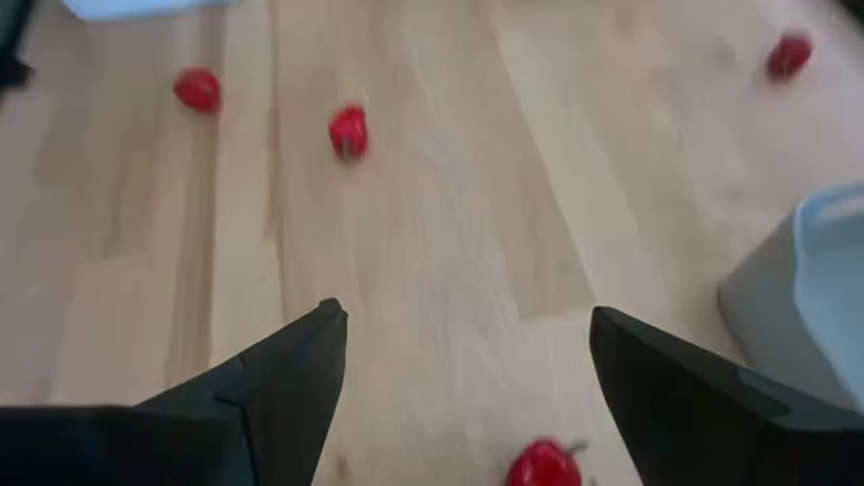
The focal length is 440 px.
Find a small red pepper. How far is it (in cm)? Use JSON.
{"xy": [544, 466], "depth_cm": 20.7}
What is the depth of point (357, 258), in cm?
28.5
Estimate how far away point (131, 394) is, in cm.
25.0
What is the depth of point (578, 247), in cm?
28.4
